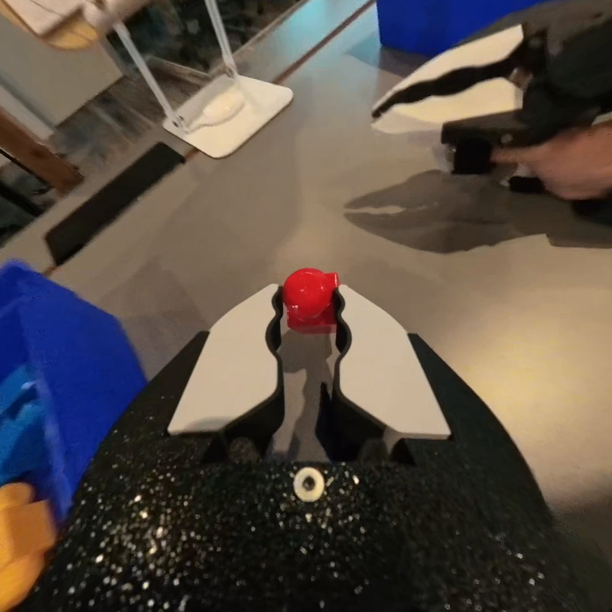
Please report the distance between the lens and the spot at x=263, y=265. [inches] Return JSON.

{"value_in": 11.0}

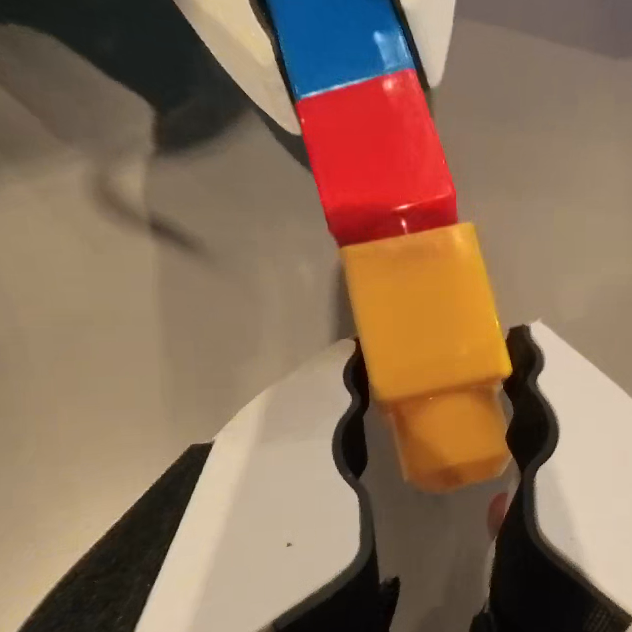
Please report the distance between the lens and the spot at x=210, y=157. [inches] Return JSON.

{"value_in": 9.4}

